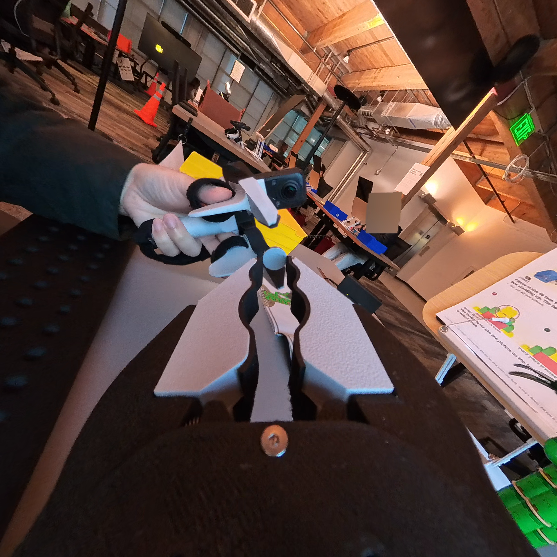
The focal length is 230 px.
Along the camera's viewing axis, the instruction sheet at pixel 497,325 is 0.4 metres out.
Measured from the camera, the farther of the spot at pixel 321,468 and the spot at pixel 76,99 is the spot at pixel 76,99.
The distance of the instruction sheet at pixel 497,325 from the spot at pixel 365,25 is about 5.1 metres.
